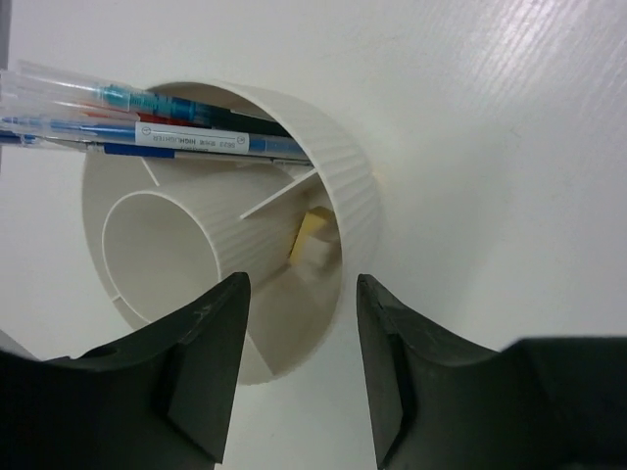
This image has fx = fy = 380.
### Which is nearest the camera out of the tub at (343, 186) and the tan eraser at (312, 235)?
Looks like the tub.

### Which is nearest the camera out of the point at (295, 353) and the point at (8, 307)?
Looks like the point at (295, 353).

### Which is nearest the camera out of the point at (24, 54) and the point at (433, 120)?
Looks like the point at (433, 120).

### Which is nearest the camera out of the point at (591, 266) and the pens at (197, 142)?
Looks like the pens at (197, 142).

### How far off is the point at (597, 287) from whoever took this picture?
20.6 centimetres or so.

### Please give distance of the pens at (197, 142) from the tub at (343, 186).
About 6.9 centimetres, straight-line.

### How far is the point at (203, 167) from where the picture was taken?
18.9 centimetres.

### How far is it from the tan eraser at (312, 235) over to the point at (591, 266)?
Around 15.2 centimetres.

